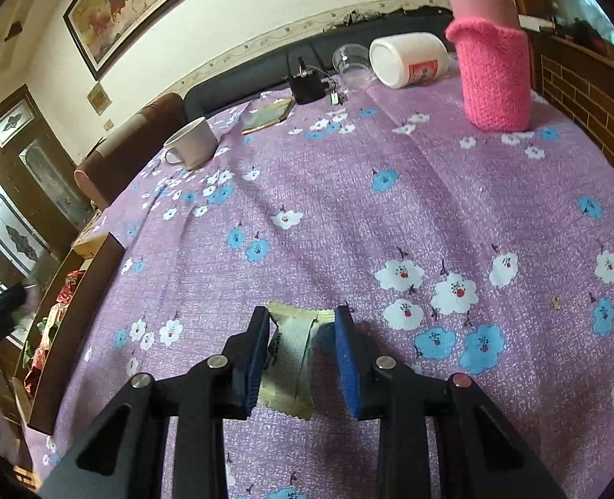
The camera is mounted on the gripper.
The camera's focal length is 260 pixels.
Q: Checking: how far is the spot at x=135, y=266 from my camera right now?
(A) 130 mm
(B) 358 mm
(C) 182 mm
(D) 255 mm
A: (D)
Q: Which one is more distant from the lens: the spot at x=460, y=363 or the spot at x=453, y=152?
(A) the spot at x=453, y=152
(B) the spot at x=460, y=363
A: (A)
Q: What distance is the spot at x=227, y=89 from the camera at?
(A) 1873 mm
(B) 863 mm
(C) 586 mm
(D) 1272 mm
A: (D)
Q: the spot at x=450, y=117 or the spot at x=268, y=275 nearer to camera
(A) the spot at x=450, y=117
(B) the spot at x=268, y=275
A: (B)
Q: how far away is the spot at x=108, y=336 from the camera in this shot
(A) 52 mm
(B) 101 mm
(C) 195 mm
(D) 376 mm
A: (C)
